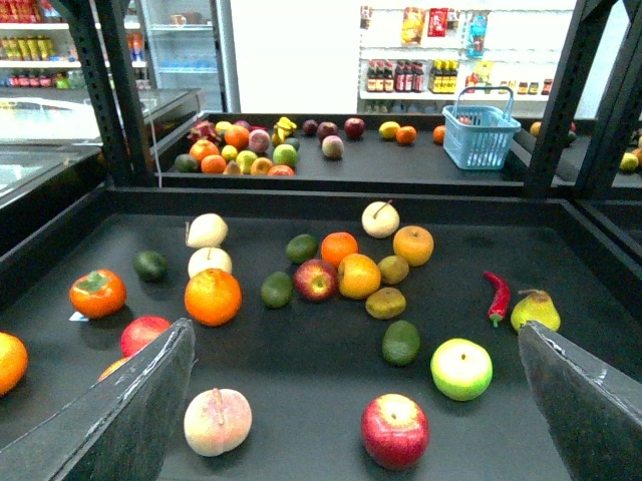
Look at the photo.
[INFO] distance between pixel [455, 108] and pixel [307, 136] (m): 0.613
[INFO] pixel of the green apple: [460, 368]
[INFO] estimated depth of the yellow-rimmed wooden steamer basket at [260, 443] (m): yellow-rimmed wooden steamer basket not visible
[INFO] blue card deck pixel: not in the image
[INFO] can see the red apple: yes
